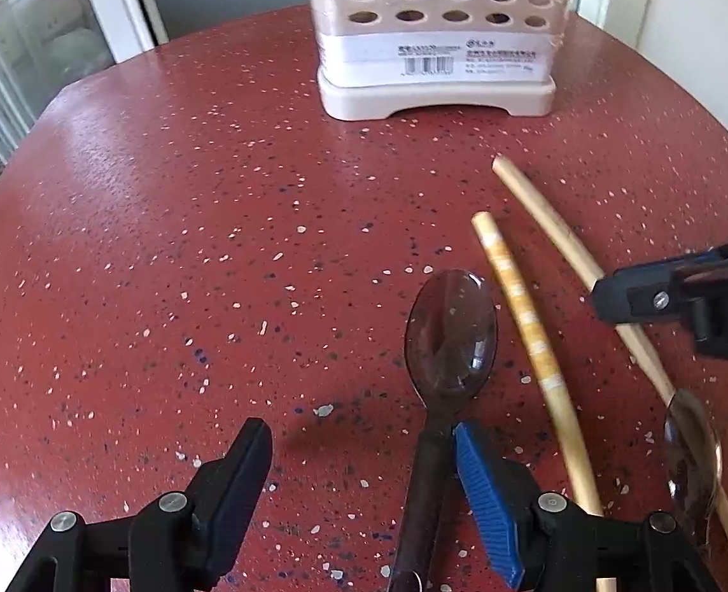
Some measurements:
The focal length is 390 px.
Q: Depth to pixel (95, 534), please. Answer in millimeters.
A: Approx. 58 millimeters.
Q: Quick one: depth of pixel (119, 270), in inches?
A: Approx. 7.0 inches.
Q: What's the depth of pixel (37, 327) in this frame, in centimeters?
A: Approx. 16.4 centimeters.
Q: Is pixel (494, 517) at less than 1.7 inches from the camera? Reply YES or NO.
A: NO.
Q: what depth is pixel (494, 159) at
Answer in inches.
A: Approx. 7.8 inches.
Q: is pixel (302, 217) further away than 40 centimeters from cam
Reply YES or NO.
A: NO.
